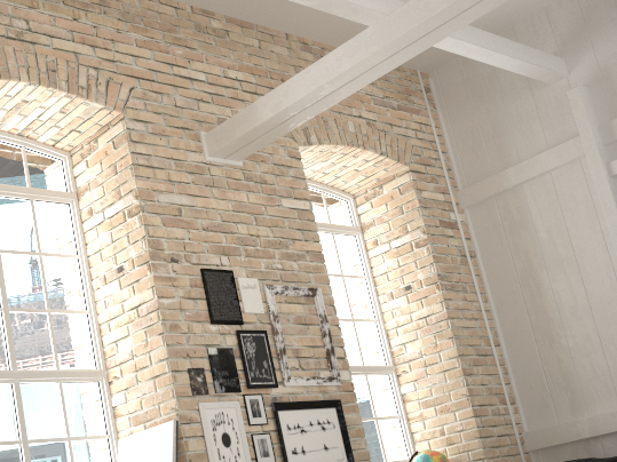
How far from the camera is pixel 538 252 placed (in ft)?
30.1

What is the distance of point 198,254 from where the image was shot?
6927 mm

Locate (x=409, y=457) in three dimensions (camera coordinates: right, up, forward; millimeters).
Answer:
(862, -1965, 8941)

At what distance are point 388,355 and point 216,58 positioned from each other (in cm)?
310

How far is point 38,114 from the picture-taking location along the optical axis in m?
6.76

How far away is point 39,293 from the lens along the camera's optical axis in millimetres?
6680

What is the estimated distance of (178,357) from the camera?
6452 millimetres

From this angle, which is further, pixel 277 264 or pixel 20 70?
pixel 277 264

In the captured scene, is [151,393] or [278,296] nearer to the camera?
[151,393]

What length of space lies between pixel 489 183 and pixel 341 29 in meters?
1.94

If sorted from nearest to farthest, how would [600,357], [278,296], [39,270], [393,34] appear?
[393,34] → [39,270] → [278,296] → [600,357]

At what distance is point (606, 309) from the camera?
8.74 metres

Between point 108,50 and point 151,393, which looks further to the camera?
point 108,50

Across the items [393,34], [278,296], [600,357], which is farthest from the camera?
[600,357]

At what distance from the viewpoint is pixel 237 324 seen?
693cm

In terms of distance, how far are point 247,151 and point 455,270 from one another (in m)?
2.62

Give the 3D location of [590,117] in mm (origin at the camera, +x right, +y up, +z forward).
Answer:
(2248, 908, 8838)

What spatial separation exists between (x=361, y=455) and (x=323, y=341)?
87 cm

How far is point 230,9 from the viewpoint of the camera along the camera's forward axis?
8055 mm

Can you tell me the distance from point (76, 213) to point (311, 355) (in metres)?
1.98

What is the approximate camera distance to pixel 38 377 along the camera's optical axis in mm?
6374

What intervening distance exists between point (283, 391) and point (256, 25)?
10.1ft

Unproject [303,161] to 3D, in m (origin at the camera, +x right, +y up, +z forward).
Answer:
(-0.05, 0.58, 8.75)
